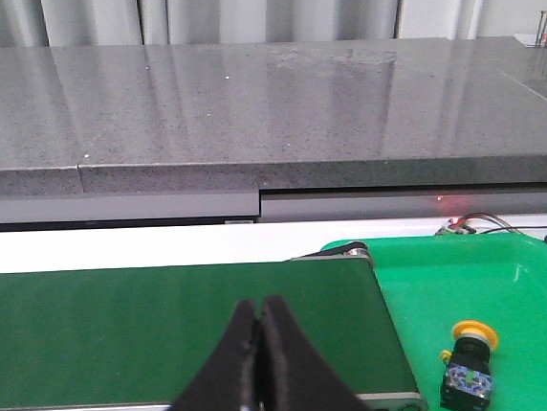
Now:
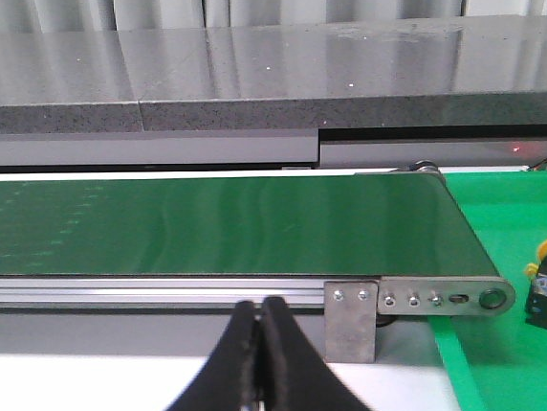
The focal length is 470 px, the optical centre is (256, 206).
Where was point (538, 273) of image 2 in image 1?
[451, 361]
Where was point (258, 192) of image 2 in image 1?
[201, 285]
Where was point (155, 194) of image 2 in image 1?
[99, 292]
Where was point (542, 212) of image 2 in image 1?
[459, 275]
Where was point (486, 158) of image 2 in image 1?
[412, 210]
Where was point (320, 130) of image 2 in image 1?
[261, 190]
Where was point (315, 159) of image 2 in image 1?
[256, 213]
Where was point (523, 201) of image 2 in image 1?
[443, 264]
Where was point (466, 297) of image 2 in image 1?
[387, 410]
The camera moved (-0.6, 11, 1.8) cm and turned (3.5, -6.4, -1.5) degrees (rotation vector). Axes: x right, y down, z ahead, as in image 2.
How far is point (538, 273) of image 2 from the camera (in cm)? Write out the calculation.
Match in image 1: (451, 361)
Lens distortion: small
With the camera's turn undone = (451, 361) rotated by (-3.5, 6.4, 1.5) degrees = (516, 410)
Parallax in y = 410 - 273 = 137 px
Pixels from centre = 410 - 206 = 204 px
Depth = (focal length · move down - pixels from centre · move ahead) / parallax = (470 · 11 - 204 · 1.8) / 137 = (5170 - 367.2) / 137 = 4802.8 / 137 = 35.1 cm
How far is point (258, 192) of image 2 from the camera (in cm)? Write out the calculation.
Match in image 1: (201, 285)
Lens distortion: small
With the camera's turn undone = (201, 285) rotated by (-3.5, 6.4, 1.5) degrees = (251, 313)
Parallax in y = 313 - 192 = 121 px
Pixels from centre = 313 - 206 = 107 px
Depth = (focal length · move down - pixels from centre · move ahead) / parallax = (470 · 11 - 107 · 1.8) / 121 = (5170 - 192.6) / 121 = 4977.4 / 121 = 41.1 cm
